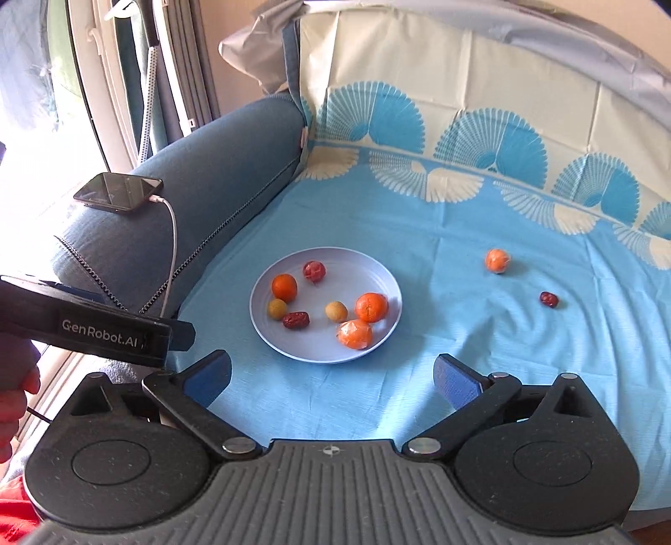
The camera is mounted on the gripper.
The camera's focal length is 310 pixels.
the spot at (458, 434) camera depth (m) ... 0.06
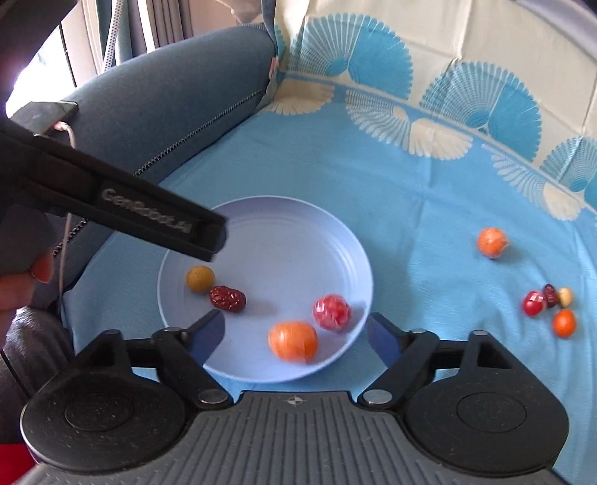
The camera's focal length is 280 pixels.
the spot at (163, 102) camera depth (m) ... 0.31
